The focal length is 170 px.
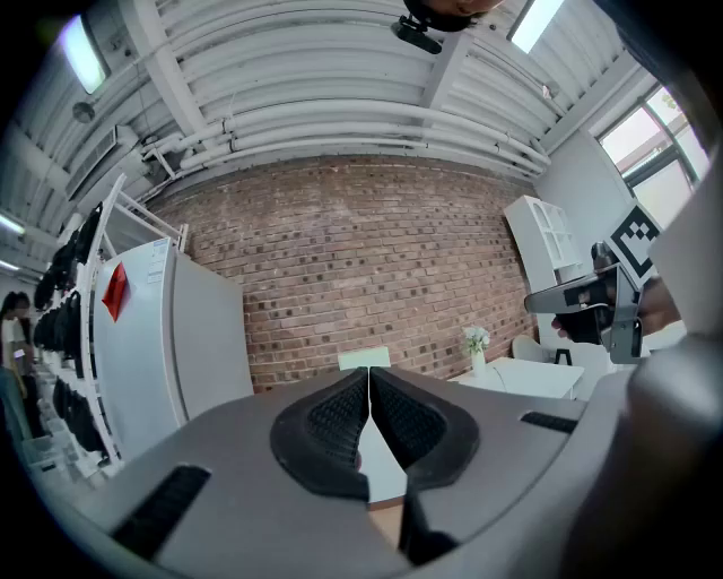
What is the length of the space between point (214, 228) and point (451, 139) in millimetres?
2036

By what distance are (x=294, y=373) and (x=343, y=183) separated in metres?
1.32

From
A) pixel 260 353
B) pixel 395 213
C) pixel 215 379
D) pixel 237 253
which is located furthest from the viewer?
pixel 395 213

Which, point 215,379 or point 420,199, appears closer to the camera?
point 215,379

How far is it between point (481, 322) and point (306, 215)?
1.44 meters

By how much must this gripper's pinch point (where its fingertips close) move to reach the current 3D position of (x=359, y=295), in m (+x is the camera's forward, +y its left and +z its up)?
(0.894, 0.038, 0.001)

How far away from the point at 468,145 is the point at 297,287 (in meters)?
1.89

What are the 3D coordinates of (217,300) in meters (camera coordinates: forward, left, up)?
(0.606, 0.640, -0.058)

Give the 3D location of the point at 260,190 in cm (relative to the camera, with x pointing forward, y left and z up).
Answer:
(106.0, 77.9, 71.9)

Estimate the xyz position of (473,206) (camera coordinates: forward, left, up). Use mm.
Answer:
(1307, -982, 727)

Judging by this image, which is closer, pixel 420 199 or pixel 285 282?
pixel 285 282

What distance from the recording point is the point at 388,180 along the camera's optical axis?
1.22 metres

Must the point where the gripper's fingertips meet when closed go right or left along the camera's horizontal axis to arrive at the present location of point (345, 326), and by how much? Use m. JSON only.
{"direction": "left", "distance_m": 0.121}

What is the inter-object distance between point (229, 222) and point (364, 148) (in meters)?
1.25

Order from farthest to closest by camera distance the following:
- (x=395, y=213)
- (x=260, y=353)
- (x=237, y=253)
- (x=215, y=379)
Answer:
1. (x=395, y=213)
2. (x=237, y=253)
3. (x=260, y=353)
4. (x=215, y=379)

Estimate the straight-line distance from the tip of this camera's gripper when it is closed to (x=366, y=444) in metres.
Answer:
0.67

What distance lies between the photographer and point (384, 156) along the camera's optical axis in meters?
1.29

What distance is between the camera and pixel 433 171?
4.359ft

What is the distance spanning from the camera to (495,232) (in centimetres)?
128.3

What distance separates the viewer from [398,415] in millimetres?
77

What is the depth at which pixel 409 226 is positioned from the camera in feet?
3.78

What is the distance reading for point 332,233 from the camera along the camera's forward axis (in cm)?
106.3

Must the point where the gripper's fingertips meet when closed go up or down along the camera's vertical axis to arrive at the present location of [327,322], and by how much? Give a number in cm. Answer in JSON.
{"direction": "down", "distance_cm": 15.2}

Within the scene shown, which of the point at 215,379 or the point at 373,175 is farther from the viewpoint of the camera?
the point at 373,175

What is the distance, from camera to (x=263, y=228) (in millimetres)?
1005

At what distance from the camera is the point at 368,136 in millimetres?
1100

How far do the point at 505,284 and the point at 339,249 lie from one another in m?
1.35
